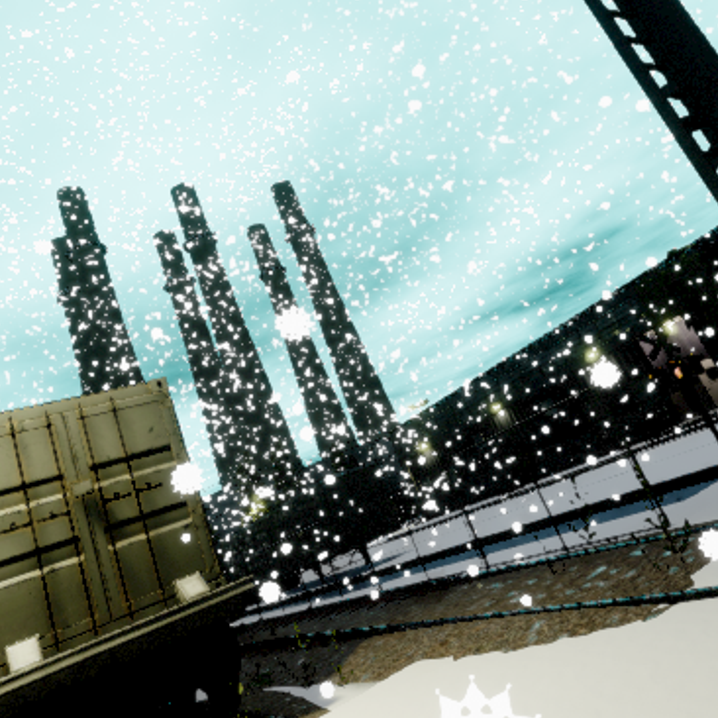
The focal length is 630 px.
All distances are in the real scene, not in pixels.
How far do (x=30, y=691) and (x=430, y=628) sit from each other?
441cm

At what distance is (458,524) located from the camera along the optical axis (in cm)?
3539

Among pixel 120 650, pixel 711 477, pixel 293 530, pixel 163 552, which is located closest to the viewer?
pixel 120 650

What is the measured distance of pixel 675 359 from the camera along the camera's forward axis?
11466 millimetres

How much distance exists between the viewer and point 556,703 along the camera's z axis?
169 inches

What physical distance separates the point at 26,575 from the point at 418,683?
13.6 ft

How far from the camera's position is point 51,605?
22.0ft

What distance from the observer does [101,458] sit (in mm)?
7472

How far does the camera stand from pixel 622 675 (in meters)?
4.23

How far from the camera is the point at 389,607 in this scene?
12004mm

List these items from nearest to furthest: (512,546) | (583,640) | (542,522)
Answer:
1. (583,640)
2. (542,522)
3. (512,546)

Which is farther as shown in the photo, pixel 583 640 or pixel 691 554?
pixel 691 554

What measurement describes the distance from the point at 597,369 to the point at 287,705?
6.62 meters

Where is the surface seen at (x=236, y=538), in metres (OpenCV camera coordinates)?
(-6.61, 9.46, 34.46)

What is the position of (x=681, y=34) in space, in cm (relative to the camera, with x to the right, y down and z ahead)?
(396, -401, 747)

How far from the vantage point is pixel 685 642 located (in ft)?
14.3

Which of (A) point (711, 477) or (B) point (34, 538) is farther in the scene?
(A) point (711, 477)

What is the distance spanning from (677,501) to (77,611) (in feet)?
39.6

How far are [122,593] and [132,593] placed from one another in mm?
104

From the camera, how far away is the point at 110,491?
7387 mm

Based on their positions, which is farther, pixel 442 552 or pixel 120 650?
pixel 442 552

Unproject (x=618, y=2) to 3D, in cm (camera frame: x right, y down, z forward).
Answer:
(367, -506, 855)

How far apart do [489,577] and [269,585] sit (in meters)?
5.47
